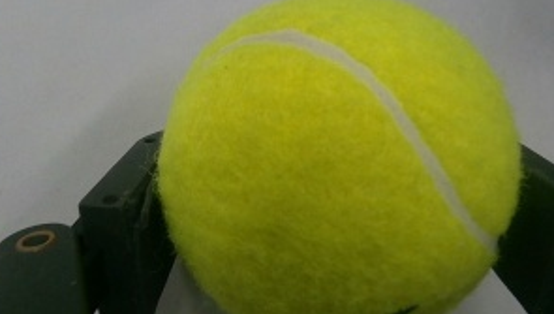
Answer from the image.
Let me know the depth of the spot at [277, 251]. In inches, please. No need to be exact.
Around 2 in

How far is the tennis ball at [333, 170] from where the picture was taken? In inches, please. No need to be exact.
Around 2 in

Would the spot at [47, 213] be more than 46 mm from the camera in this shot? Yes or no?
Yes

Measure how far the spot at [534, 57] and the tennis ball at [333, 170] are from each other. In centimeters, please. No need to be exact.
Around 14 cm

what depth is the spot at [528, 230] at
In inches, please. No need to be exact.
Around 3 in

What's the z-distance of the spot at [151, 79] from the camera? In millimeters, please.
Around 121 mm

